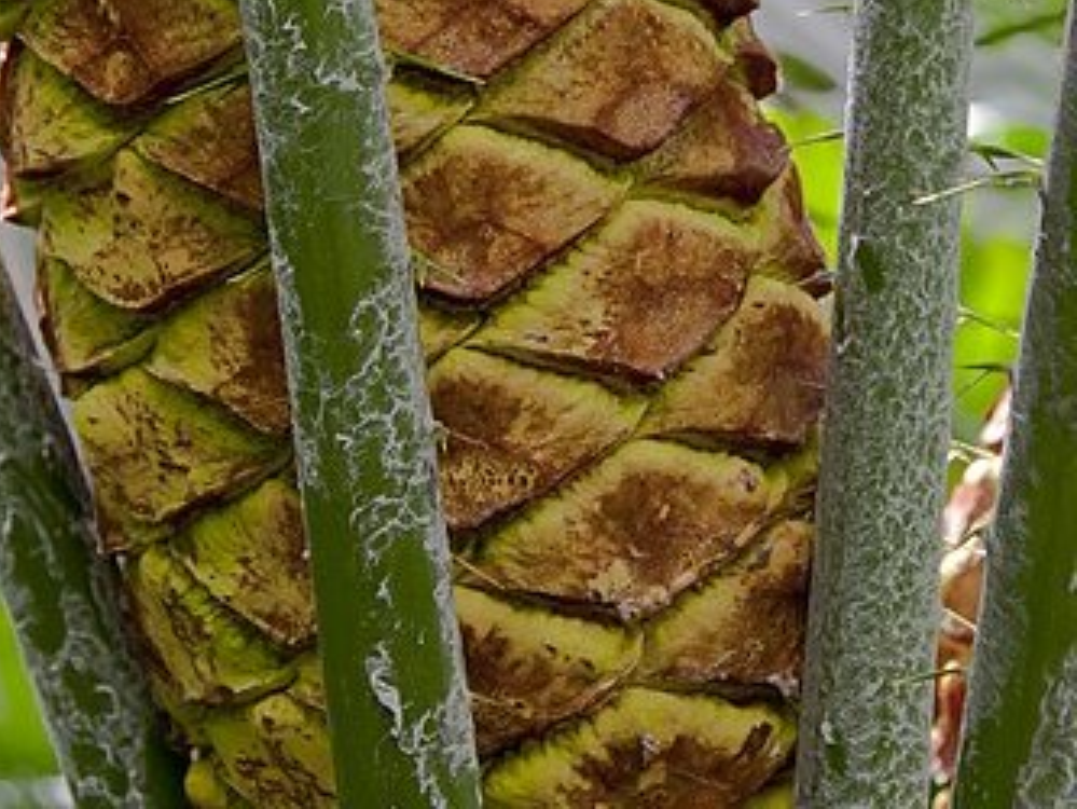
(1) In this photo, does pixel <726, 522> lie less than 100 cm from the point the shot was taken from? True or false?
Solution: true
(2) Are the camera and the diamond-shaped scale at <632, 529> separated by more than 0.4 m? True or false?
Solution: true
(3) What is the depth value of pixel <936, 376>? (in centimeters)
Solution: about 75.3 cm
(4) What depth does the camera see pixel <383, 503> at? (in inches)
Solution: about 28.4 in
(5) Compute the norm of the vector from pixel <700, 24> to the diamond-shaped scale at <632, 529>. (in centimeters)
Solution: about 8.9 cm
